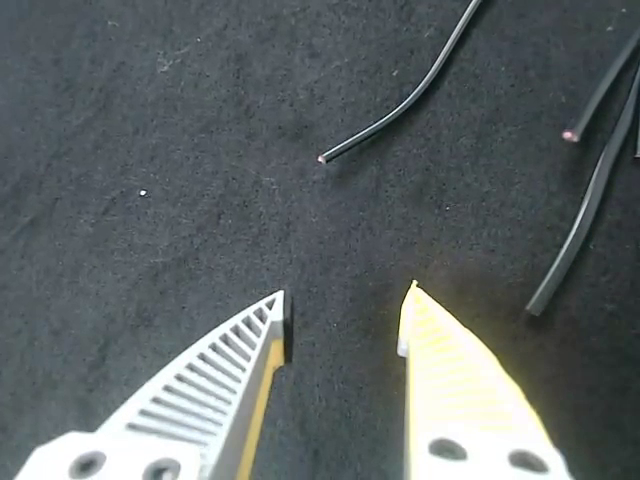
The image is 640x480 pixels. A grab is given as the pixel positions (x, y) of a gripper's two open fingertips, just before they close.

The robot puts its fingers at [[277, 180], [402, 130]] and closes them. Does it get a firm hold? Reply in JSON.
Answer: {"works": false, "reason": "slips"}

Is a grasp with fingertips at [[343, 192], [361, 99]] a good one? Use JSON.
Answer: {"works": false, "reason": "slips"}

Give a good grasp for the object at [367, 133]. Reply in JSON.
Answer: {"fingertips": [[325, 109], [382, 183]]}

